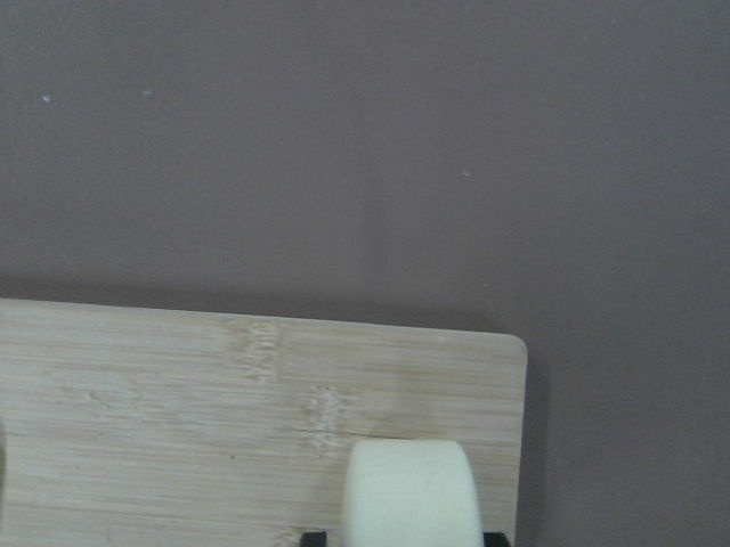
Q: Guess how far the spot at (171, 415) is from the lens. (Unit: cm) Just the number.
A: 16.7
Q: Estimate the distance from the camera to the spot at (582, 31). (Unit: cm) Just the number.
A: 18.4
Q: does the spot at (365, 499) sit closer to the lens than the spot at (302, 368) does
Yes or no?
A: Yes.
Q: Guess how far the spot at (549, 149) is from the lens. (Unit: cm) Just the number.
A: 18.4
